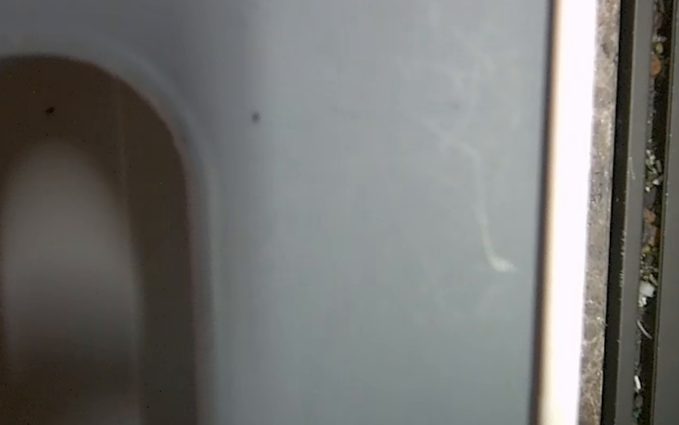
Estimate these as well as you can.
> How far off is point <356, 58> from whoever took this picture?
6.1 centimeters
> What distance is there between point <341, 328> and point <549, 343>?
2.7 centimeters
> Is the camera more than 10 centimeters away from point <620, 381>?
Yes
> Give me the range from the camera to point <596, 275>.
24.3 centimeters
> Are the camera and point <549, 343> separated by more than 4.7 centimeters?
Yes
